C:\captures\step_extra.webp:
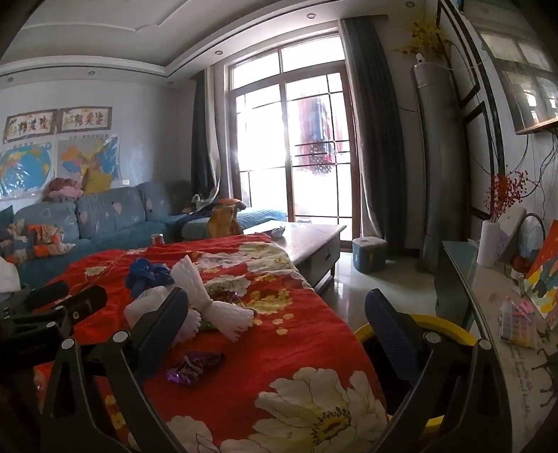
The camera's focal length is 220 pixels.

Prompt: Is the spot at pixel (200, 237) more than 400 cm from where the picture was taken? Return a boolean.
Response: false

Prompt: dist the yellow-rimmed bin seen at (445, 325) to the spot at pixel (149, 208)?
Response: approximately 305 cm

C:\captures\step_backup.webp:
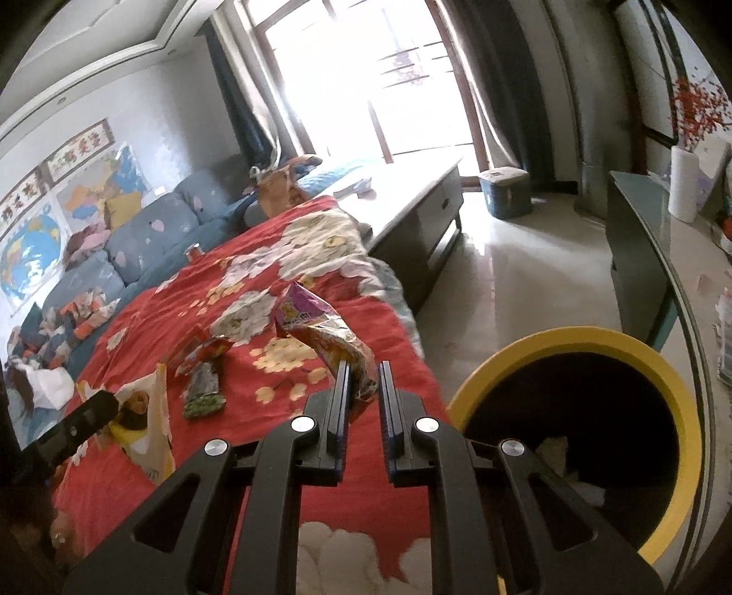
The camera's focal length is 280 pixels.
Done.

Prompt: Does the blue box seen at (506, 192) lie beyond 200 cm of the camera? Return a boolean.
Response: false

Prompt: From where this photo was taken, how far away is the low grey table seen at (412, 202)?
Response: approximately 93 cm

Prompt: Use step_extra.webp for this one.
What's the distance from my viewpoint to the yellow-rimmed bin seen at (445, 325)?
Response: approximately 31 cm

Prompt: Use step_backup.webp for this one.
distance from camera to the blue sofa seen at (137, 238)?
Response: approximately 188 cm

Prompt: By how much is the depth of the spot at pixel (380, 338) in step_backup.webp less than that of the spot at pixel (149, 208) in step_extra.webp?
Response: 229 cm

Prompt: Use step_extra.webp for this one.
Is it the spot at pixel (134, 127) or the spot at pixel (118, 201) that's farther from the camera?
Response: the spot at pixel (134, 127)

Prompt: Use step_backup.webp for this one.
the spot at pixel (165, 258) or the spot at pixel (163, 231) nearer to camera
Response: the spot at pixel (165, 258)

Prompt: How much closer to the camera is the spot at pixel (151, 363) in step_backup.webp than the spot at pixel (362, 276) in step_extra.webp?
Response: 134 cm

